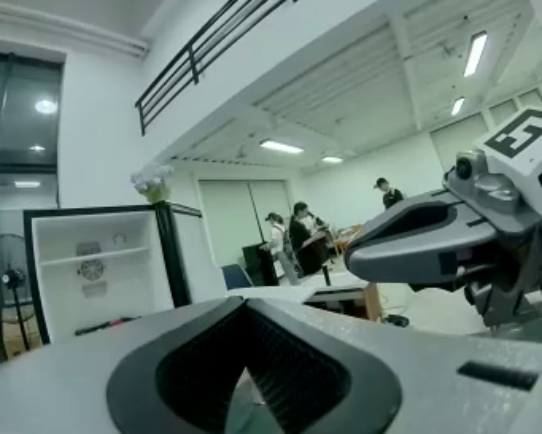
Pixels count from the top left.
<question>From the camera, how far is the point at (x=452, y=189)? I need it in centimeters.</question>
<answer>It's about 18.7 centimeters away.</answer>
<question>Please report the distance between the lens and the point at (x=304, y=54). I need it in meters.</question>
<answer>1.897 meters, roughly.</answer>
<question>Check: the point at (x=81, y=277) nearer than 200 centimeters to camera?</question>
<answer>Yes.</answer>
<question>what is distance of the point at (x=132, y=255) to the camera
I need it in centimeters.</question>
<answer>Maybe 85.6 centimeters.</answer>
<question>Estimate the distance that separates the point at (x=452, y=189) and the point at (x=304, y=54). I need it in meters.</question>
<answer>Close to 2.251 meters.</answer>
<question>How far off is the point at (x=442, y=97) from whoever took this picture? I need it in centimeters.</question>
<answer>382.3 centimeters from the camera.</answer>
